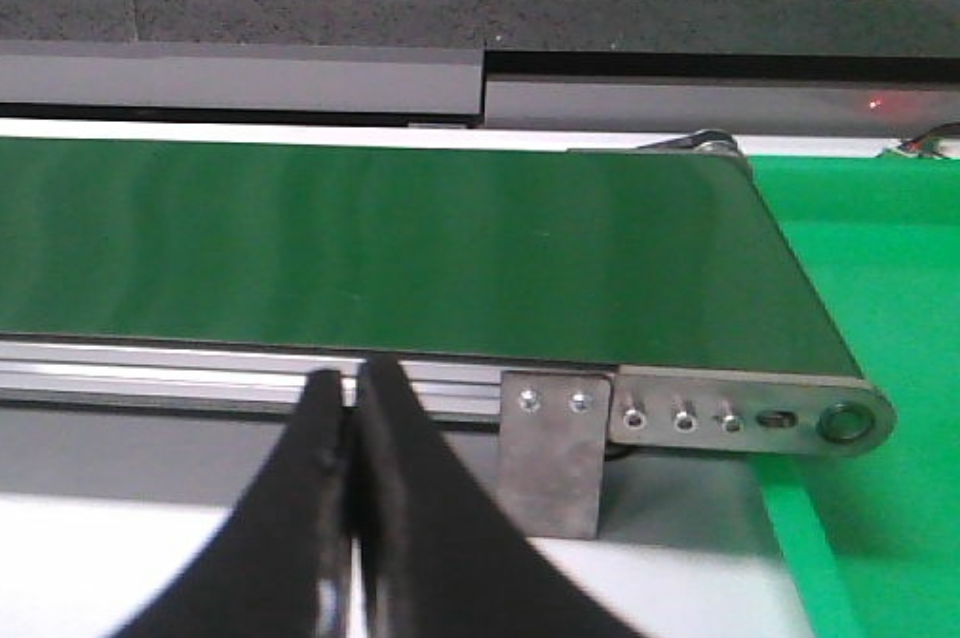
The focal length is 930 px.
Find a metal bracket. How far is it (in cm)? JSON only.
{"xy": [552, 412], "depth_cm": 28.8}
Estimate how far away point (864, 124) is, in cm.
56.7
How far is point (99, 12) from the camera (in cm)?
58.3
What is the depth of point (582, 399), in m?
0.284
